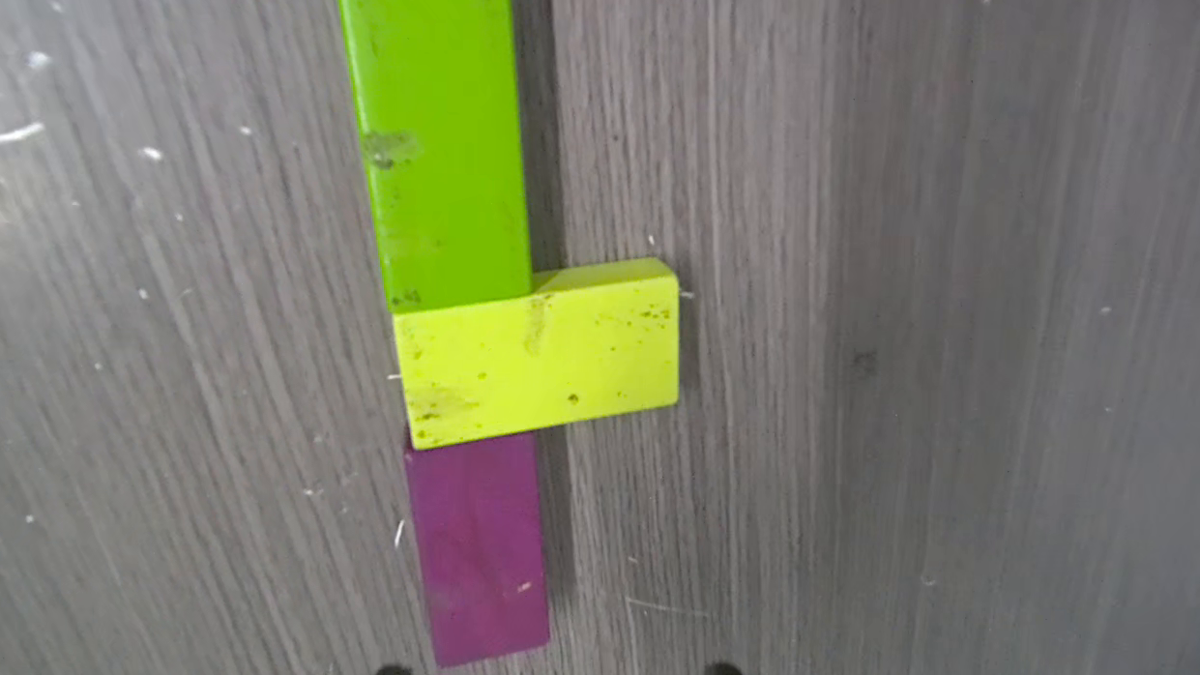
1. What's the spatial distance between the lime block near (538, 353) and the purple block near (478, 549) (mm)? Digits only.
47
2. Determine whether the purple block near (478, 549) is narrower than 10 mm. Return a boolean.
false
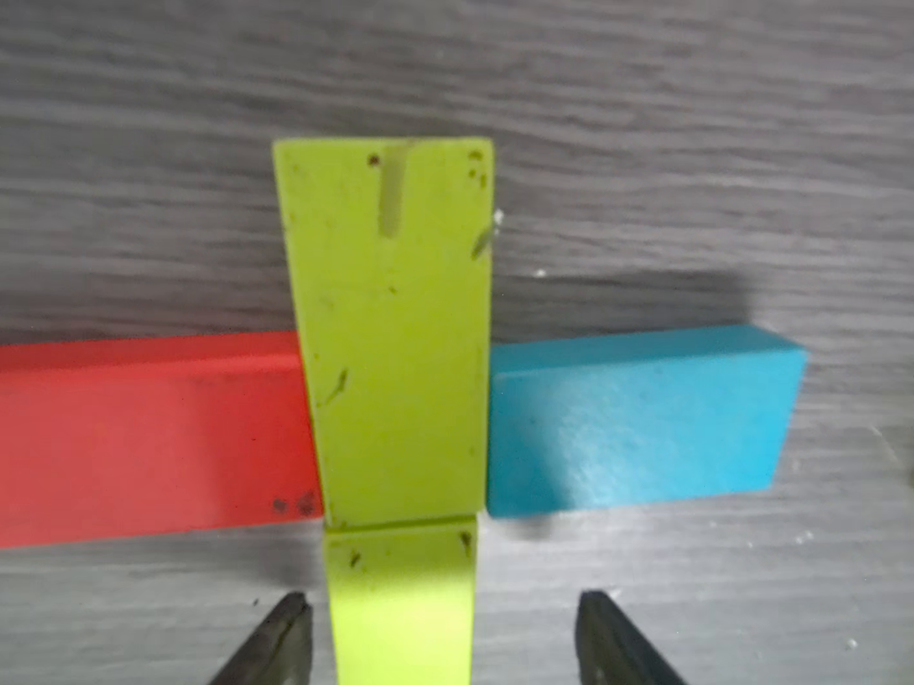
3. What's the spatial distance between the lime block near (387, 324) and the blue block near (638, 419) (mm)? Digits only.
49
4. Determine whether the blue block near (638, 419) is narrower than 20 mm. Return a boolean.
false
